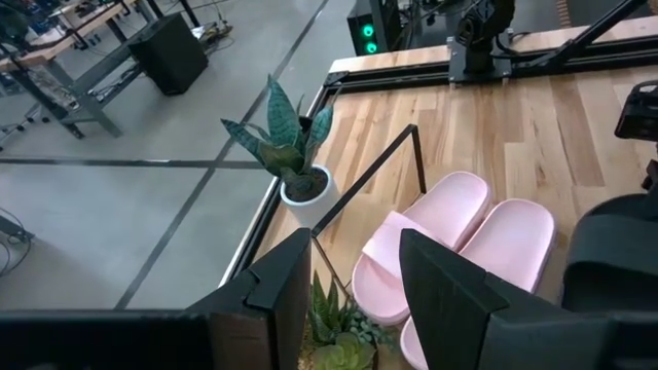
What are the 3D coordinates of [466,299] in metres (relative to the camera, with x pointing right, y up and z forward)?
(0.026, -0.022, 0.064)

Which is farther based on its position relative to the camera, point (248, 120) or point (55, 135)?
point (55, 135)

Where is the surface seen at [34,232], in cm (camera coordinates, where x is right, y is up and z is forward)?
(-228.9, -34.8, 254.1)

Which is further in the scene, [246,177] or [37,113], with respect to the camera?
[37,113]

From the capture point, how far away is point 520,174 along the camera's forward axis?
0.557 m

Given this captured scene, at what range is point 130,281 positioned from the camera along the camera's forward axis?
1.935m

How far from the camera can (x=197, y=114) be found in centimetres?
304.7

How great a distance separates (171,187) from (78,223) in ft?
2.498

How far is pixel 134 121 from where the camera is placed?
3.323 metres

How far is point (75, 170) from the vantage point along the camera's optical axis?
301.7 cm

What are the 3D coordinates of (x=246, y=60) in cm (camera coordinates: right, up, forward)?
(-90.8, 136.7, 355.3)

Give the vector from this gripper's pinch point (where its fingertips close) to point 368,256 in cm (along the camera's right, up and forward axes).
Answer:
(3.9, -7.1, 32.8)

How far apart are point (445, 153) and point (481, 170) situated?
3.04 inches

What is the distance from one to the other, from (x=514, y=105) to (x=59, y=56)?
376.6 cm

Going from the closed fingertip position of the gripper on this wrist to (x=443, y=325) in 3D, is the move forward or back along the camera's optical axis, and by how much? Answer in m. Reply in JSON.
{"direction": "back", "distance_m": 0.036}

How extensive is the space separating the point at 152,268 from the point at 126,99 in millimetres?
2647

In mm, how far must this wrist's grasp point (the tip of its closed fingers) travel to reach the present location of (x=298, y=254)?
31

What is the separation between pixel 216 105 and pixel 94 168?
1214mm

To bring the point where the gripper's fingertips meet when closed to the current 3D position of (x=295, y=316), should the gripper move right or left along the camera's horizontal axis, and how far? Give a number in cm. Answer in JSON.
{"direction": "left", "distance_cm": 1.9}

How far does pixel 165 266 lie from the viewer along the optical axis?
1.927 m

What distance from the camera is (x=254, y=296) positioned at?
0.063 m

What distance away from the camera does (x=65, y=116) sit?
10.935 ft

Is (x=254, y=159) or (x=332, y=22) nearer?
(x=254, y=159)

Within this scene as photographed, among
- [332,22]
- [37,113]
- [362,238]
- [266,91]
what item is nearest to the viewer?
[362,238]

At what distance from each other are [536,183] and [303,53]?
306.8 centimetres

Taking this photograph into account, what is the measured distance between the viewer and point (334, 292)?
1.387 ft

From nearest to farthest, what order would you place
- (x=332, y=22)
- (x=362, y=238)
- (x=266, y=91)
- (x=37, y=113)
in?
(x=362, y=238) → (x=266, y=91) → (x=332, y=22) → (x=37, y=113)
